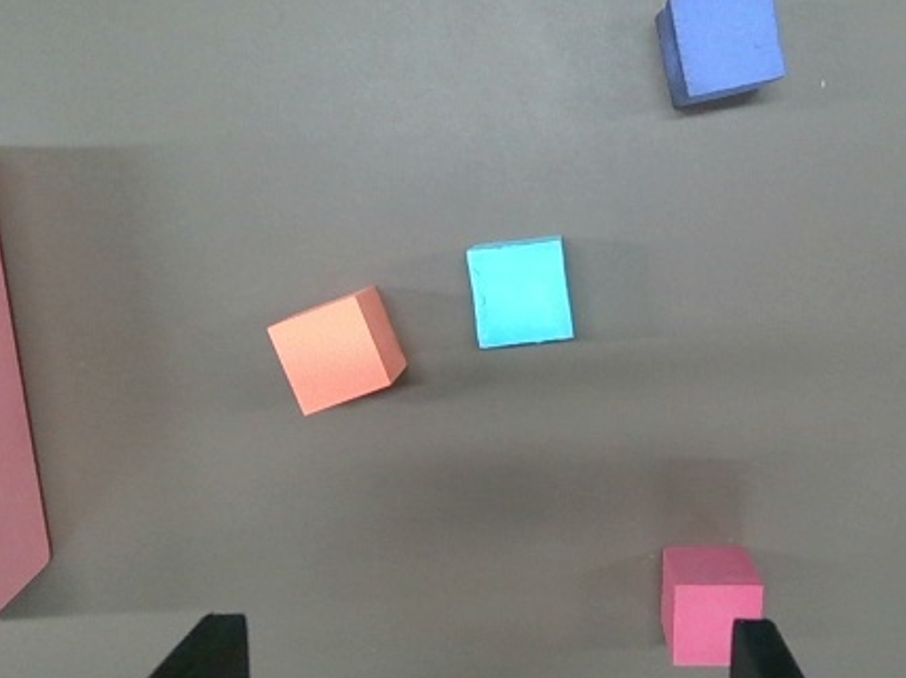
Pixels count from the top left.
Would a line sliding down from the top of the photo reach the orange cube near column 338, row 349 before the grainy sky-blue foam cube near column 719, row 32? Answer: no
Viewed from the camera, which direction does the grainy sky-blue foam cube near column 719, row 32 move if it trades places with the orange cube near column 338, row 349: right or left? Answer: left
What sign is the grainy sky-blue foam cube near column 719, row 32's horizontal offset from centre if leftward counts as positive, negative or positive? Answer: negative
